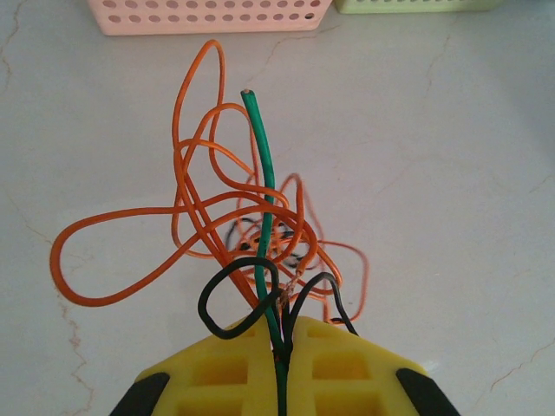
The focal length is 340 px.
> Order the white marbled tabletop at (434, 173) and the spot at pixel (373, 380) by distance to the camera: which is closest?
spot at pixel (373, 380)
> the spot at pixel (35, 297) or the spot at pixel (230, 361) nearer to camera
spot at pixel (230, 361)
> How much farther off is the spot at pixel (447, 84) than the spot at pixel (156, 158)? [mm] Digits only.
76
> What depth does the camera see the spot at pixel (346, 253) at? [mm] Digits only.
286
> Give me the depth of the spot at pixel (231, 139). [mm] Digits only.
286
